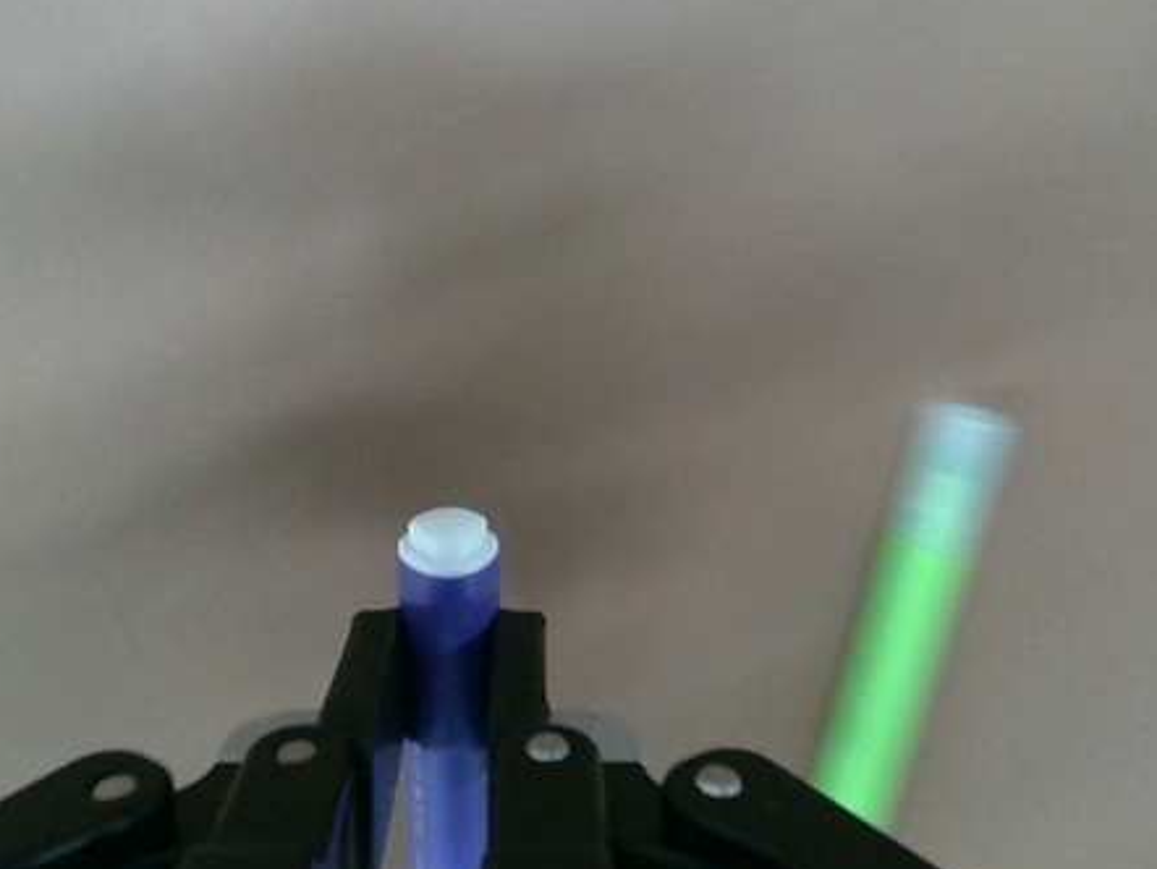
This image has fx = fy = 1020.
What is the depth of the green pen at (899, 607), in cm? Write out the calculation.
Real size ≈ 2.3 cm
Endpoints: (867, 597), (954, 625)
Size in pixels = √((954 − 867)² + (625 − 597)²) = 91 px
Depth = focal length × real size / size in pixels = 1020 × 2.3 / 91 = 25.8 cm
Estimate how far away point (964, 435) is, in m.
0.236
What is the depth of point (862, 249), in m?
0.224
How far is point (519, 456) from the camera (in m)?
0.231
